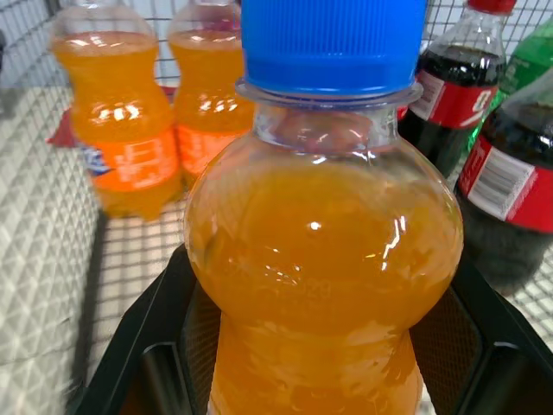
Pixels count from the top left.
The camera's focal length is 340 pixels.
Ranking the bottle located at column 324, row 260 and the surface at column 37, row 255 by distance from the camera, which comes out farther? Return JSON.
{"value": "surface at column 37, row 255"}
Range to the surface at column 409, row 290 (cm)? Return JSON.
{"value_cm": 6.1}
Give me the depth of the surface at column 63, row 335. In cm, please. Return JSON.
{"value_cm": 18.5}
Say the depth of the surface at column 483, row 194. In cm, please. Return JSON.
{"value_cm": 18.1}
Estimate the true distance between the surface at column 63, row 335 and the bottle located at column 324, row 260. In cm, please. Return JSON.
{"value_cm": 18.7}
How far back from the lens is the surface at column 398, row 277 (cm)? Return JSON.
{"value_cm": 6.0}
